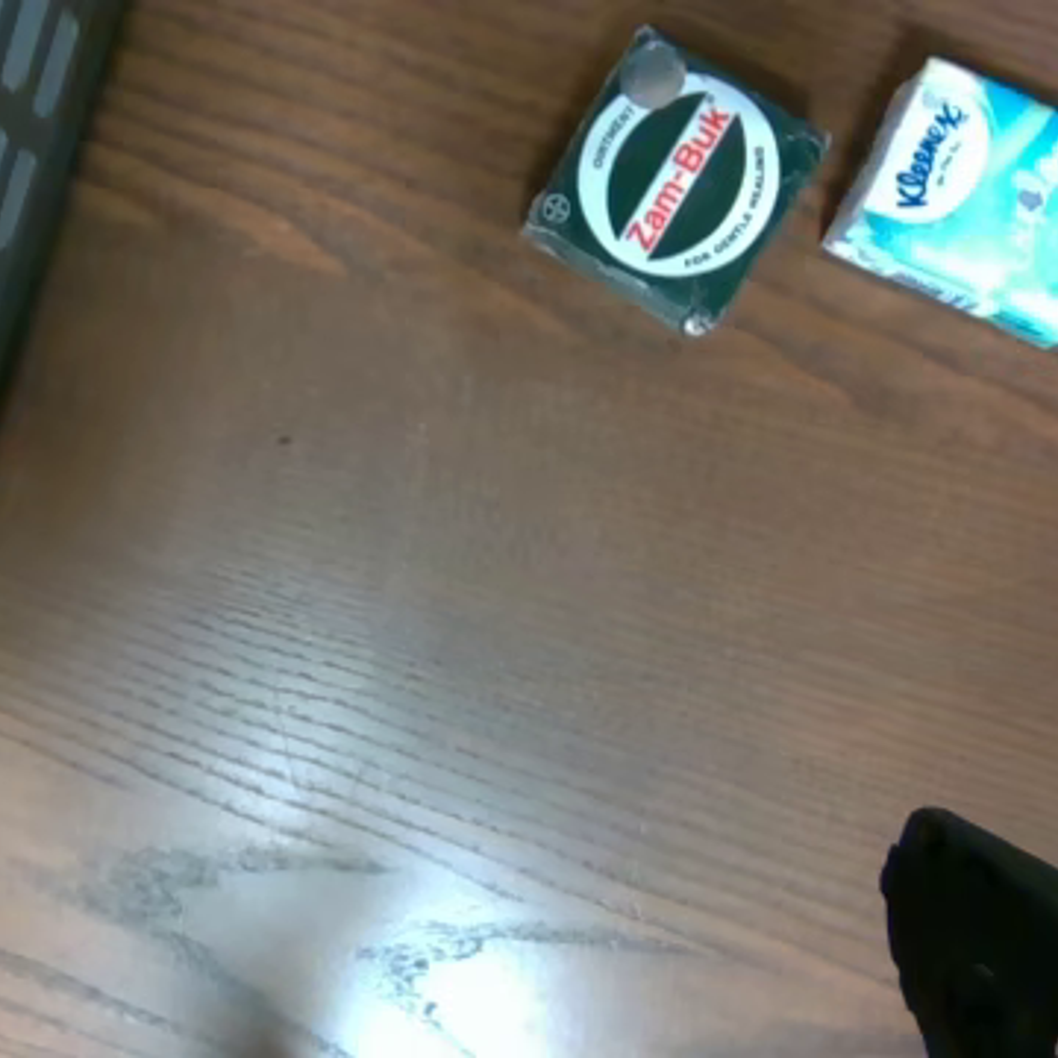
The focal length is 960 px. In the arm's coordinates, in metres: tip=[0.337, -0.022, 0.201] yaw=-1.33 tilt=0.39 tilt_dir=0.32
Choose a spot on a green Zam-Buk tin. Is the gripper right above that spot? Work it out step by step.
Green Zam-Buk tin: pixel (689, 160)
Where the gripper would land: (433, 595)
Error right in the image: about 0.070 m
Error up in the image: about 0.126 m
Image right, in the arm's axes = (cos(yaw), sin(yaw)) = (cos(-1.33), sin(-1.33)) = (0.238, -0.971)
Image up, in the arm's axes = (-sin(yaw), cos(yaw)) = (0.971, 0.238)
Move = error right * image right + error up * image up = 0.070 * (0.238, -0.971) + 0.126 * (0.971, 0.238) = (0.139, -0.038) m
New position = tip + move = (0.337, -0.022) + (0.139, -0.038) = (0.476, -0.060) m
Distance to move = sqrt(0.139^2 + (-0.038)^2) = 0.144 m
Lined up (within 0.02 m)? 0.144 >= 0.02, so no
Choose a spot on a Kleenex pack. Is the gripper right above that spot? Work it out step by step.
Kleenex pack: pixel (1003, 204)
Where the gripper would land: (433, 595)
Error right in the image: about 0.155 m
Error up in the image: about 0.113 m
Image right, in the arm's axes = (cos(yaw), sin(yaw)) = (cos(-1.33), sin(-1.33)) = (0.238, -0.971)
Image up, in the arm's axes = (-sin(yaw), cos(yaw)) = (0.971, 0.238)
Move = error right * image right + error up * image up = 0.155 * (0.238, -0.971) + 0.113 * (0.971, 0.238) = (0.147, -0.124) m
New position = tip + move = (0.337, -0.022) + (0.147, -0.124) = (0.484, -0.146) m
Distance to move = sqrt(0.147^2 + (-0.124)^2) = 0.192 m
Lined up (within 0.02 m)? 0.192 >= 0.02, so no
